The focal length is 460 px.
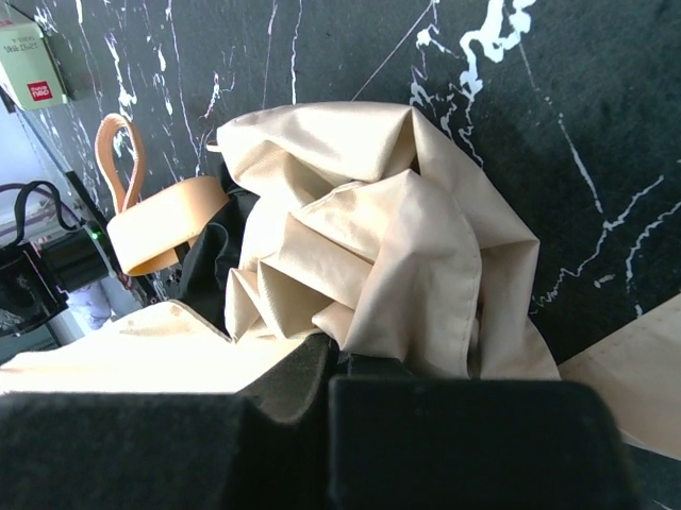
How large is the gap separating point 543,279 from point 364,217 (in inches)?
1.56

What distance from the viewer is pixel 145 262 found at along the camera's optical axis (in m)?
0.209

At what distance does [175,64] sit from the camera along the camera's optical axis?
18.7cm

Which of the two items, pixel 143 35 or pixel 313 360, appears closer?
pixel 313 360

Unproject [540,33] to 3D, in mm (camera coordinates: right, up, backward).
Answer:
(32, 36, -72)

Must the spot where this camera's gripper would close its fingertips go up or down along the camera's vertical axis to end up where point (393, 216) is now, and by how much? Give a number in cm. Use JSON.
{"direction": "up", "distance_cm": 2.7}

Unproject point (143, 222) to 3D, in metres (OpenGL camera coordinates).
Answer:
(-0.082, 0.014, -0.198)

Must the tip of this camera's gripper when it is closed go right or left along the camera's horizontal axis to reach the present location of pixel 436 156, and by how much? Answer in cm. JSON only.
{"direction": "right", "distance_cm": 1.7}

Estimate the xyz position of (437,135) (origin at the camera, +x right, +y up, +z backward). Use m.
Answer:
(0.019, 0.023, -0.089)

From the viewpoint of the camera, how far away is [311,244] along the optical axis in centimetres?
11.0

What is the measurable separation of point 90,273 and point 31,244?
0.062 meters

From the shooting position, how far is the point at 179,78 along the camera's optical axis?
0.190 meters

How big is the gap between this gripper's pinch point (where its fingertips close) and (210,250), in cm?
6.1

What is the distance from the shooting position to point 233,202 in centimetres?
18.5

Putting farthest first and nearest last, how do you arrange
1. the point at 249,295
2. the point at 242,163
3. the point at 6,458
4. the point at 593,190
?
the point at 249,295, the point at 242,163, the point at 593,190, the point at 6,458

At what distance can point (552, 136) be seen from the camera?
78 mm

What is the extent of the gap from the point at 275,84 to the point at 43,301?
18.00 inches

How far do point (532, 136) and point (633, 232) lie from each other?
0.024 m

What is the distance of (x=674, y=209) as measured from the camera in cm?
6.8

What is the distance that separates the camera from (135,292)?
0.507 meters

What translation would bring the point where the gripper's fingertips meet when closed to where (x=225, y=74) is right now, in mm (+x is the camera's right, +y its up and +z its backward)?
(-41, 80, -10)

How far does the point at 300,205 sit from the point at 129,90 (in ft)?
0.612

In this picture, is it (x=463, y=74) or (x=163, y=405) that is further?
(x=463, y=74)

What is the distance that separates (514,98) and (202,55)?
12.4 cm

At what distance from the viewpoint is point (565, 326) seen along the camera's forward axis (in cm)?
9.3

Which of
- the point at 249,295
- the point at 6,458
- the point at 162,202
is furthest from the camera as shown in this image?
the point at 162,202

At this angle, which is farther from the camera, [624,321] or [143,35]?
[143,35]
